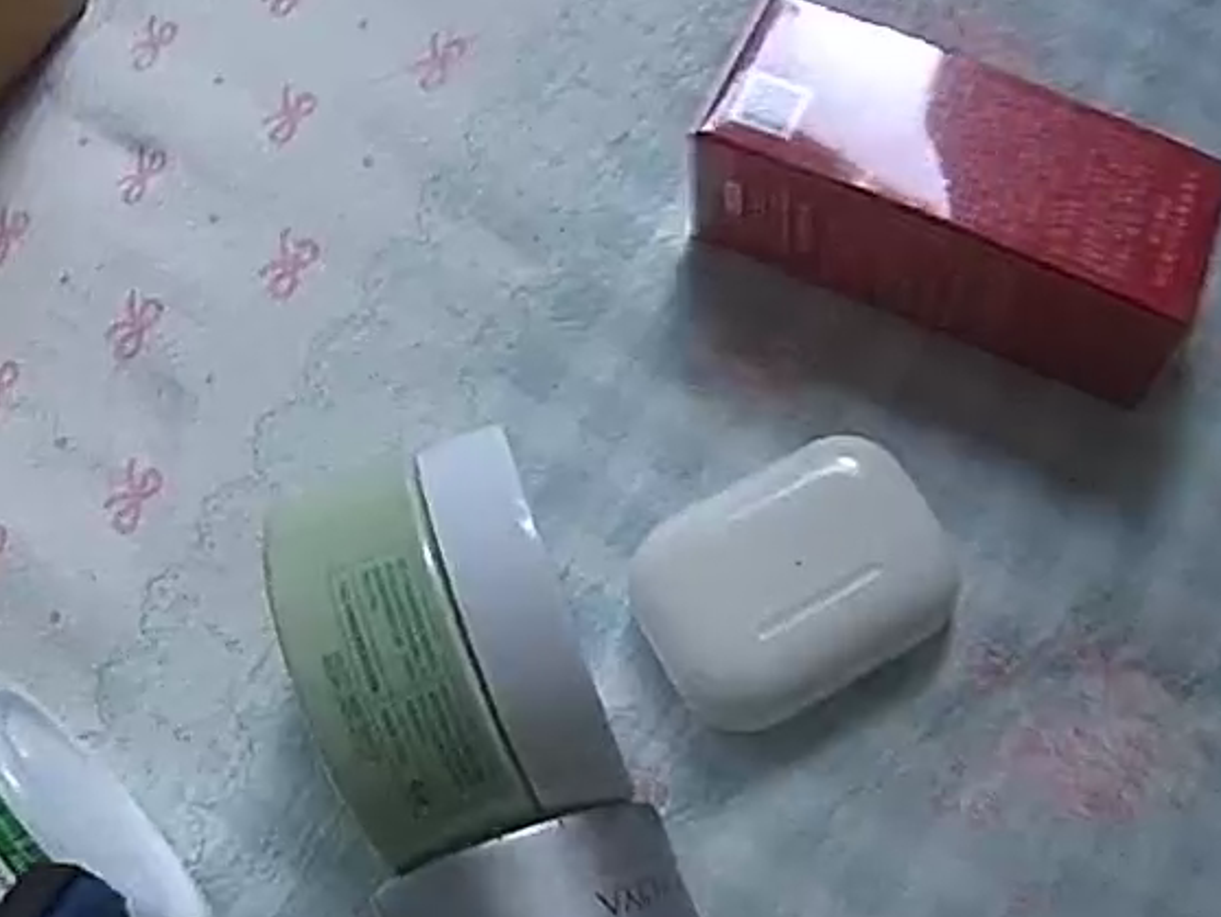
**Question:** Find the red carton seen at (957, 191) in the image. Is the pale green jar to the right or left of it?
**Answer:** Left.

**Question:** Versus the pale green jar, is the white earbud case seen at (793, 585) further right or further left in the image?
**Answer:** Right.

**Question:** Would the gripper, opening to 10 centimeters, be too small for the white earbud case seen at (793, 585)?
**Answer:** Nope.

